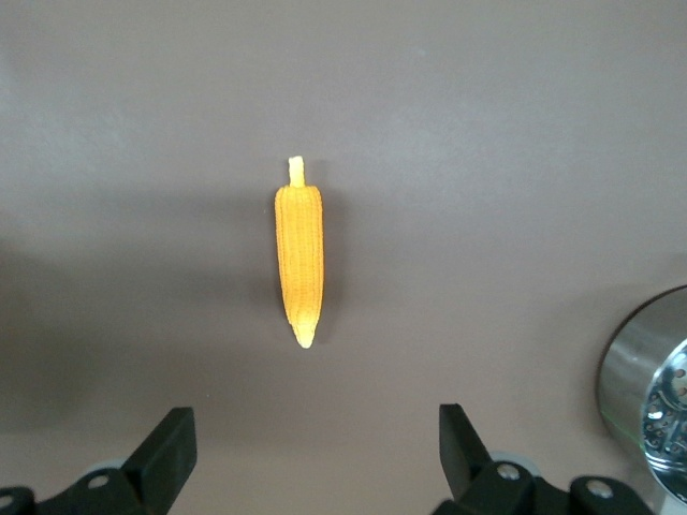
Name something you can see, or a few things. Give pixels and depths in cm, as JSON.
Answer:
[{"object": "corn", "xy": [298, 252], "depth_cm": 43.2}]

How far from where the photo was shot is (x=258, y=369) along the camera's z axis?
50.2cm

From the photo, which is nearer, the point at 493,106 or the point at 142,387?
the point at 493,106

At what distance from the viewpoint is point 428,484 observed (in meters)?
0.52

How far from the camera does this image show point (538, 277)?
1.526 ft

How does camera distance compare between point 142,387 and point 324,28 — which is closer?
point 324,28

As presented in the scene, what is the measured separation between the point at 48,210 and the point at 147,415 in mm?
273

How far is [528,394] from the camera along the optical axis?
0.49m

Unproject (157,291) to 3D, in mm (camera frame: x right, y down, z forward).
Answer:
(-223, 38, 488)

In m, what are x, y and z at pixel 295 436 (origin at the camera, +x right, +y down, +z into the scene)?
(-0.063, 0.221, 0.516)

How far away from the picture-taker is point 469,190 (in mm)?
450

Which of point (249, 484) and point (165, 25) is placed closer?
point (165, 25)

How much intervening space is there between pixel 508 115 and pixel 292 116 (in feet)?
0.75

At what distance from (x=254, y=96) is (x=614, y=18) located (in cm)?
37.2

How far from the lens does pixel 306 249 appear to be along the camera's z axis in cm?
43.3

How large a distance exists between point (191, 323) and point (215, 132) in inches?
8.77

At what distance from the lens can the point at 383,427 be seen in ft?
1.67

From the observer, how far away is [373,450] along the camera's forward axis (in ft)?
1.69
